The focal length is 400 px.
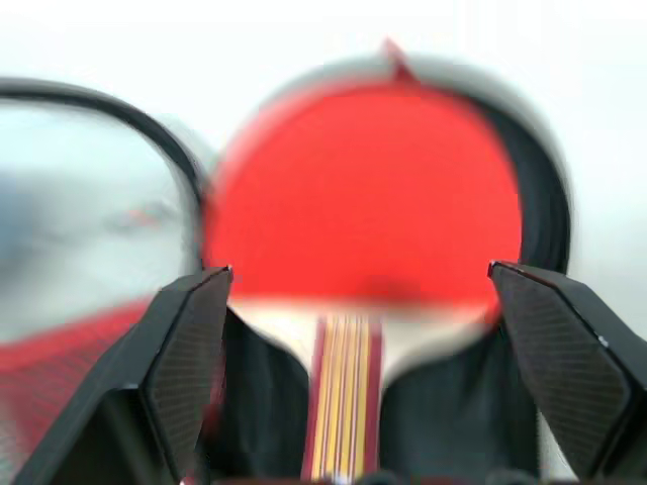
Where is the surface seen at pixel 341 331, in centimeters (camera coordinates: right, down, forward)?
(1.1, 4.2, 18.7)

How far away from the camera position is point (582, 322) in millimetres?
70

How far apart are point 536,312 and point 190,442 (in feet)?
0.25

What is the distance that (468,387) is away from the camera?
0.18 m

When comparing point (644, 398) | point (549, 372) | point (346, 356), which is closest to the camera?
point (644, 398)

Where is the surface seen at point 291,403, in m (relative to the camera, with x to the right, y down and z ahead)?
(-0.012, 0.073, 0.180)

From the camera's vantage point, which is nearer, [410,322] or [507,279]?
[507,279]

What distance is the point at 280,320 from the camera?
194 millimetres

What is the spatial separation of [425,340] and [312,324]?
0.05m

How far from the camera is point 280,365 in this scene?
18.7 cm

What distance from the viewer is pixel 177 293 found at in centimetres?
7.8

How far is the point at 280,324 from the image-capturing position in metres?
0.19

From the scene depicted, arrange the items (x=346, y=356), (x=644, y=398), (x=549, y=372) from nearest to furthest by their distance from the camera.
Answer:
(x=644, y=398)
(x=549, y=372)
(x=346, y=356)

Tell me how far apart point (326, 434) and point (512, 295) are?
0.350ft

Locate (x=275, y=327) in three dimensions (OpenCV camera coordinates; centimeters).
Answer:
(-2.1, 4.2, 19.3)

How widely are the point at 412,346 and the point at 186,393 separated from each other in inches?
5.10

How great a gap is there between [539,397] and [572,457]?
1.3 centimetres

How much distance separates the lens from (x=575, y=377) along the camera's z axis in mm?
72

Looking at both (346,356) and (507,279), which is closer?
(507,279)

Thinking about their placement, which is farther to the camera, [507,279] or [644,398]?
[507,279]

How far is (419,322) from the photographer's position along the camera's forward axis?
18.5 cm

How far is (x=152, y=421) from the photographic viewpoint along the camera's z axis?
0.203 feet
